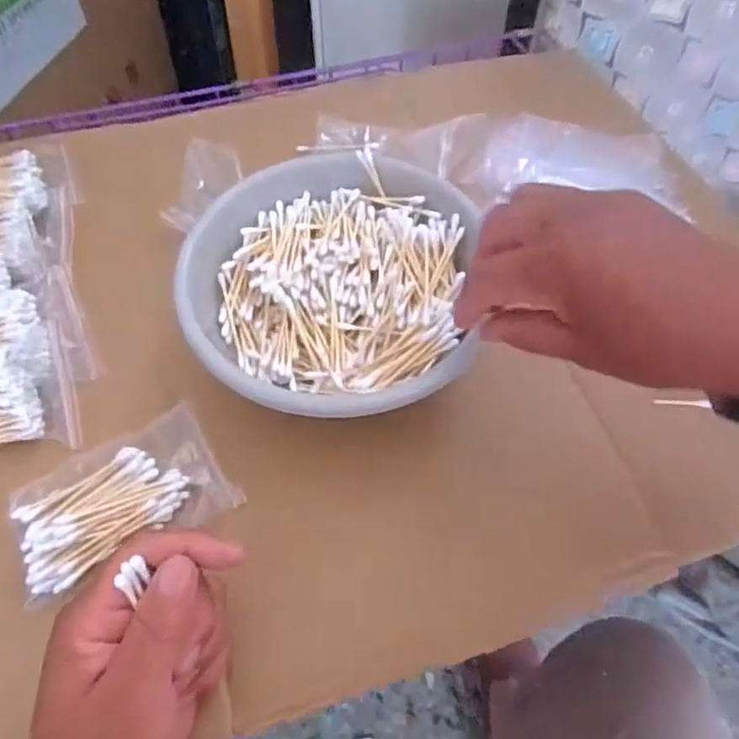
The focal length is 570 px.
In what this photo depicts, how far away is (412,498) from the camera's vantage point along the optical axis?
371 millimetres

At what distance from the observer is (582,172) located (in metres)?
0.462

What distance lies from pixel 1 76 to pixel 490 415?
0.891 m

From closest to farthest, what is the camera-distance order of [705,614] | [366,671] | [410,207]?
1. [366,671]
2. [410,207]
3. [705,614]

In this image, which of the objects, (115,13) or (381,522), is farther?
(115,13)

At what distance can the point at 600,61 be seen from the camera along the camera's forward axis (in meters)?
0.621

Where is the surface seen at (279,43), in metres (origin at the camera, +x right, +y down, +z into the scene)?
(-0.185, -0.667, 1.167)

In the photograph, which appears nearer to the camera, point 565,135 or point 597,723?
point 597,723

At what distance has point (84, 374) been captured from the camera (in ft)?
1.229

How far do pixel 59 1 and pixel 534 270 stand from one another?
3.238 ft

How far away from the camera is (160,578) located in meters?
0.240

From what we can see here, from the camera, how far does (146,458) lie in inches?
13.17

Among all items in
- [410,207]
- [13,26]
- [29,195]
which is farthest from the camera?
[13,26]

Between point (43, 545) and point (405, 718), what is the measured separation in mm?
672

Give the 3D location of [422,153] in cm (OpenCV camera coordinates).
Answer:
(4.4, -17.8, 47.1)

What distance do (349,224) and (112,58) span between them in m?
0.919

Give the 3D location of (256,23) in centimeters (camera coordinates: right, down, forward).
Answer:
(-22.6, -69.1, 113.9)

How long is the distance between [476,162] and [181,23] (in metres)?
0.970

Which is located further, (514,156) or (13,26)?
(13,26)

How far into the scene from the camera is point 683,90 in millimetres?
619

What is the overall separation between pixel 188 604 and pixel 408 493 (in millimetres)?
166

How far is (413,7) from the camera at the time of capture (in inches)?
38.00

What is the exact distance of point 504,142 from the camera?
1.551ft
